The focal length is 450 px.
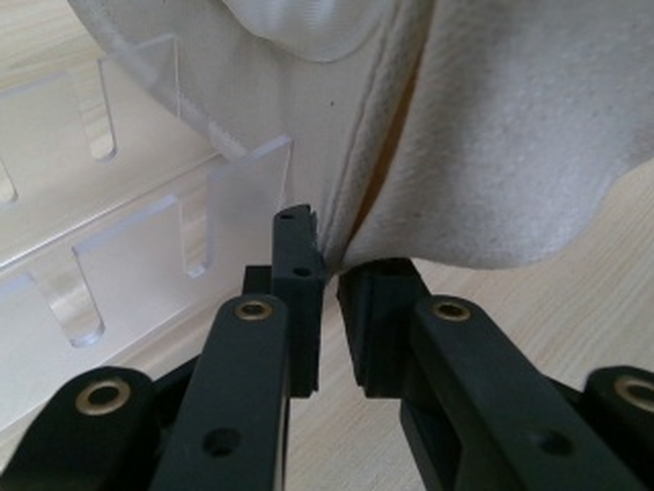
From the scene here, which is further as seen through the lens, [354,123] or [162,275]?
[162,275]

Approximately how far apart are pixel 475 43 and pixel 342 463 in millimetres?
132

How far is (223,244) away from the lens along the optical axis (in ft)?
0.484

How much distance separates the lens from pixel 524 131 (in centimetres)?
7.7

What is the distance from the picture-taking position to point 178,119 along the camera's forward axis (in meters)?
0.181

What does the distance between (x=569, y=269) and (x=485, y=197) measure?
0.151 meters

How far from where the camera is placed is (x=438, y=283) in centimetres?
19.3

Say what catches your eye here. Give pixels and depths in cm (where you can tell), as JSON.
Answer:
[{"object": "white cloth", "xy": [526, 123], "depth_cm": 7.6}, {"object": "clear plastic rack", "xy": [48, 236]}]

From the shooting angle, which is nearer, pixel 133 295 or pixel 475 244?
pixel 475 244

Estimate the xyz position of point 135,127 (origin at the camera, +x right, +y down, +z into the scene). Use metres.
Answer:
(-0.076, -0.047, 0.170)

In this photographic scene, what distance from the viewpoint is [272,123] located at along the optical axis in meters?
0.135

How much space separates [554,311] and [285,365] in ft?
0.546

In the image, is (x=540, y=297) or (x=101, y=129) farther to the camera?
(x=540, y=297)

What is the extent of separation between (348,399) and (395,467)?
0.087ft

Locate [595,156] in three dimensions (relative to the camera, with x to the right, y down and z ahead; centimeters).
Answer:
(4.9, -1.6, 8.4)

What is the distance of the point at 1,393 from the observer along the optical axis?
0.117 metres

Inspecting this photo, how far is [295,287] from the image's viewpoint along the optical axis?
84 mm

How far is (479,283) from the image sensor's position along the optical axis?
19.7 cm
